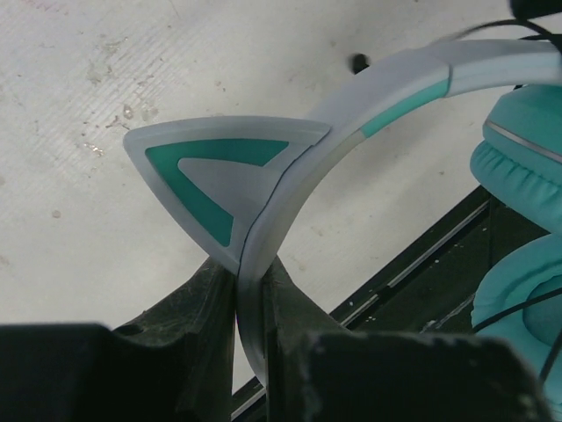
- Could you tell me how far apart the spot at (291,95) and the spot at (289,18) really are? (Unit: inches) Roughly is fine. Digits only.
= 2
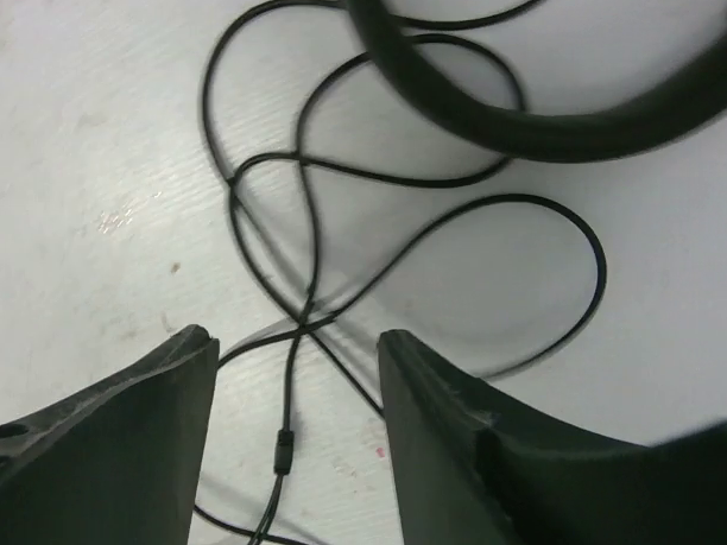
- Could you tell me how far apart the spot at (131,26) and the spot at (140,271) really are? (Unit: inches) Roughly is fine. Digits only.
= 4
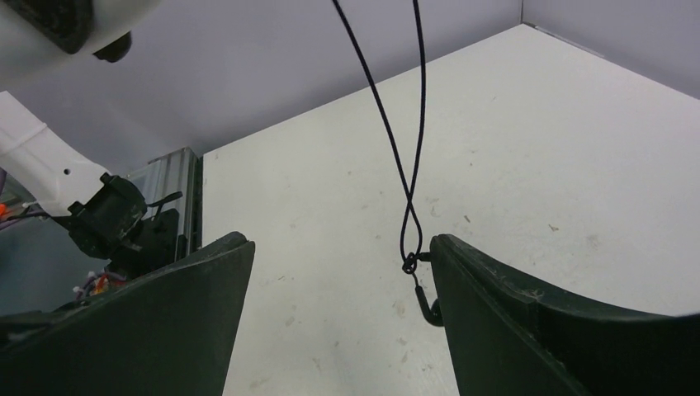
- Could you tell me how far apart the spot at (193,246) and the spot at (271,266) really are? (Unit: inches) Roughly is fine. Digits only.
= 6
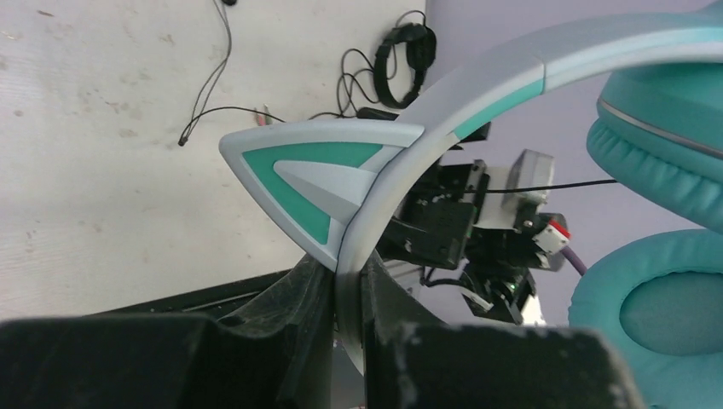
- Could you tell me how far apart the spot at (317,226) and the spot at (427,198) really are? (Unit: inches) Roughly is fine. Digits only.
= 10
